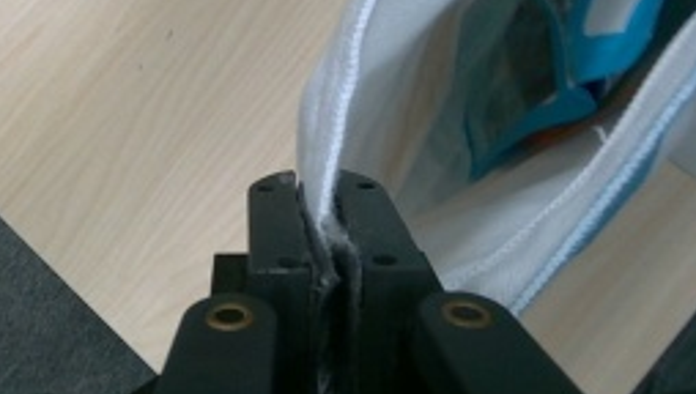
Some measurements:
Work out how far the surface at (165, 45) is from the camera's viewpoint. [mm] Close to 430 mm.
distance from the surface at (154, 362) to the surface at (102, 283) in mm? I'd say 66 mm.
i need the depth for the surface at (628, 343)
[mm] That's 396 mm.
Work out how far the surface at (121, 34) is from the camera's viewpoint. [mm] It's about 431 mm away.
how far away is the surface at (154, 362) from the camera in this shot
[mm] Close to 391 mm.
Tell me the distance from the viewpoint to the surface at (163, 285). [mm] 398 mm.
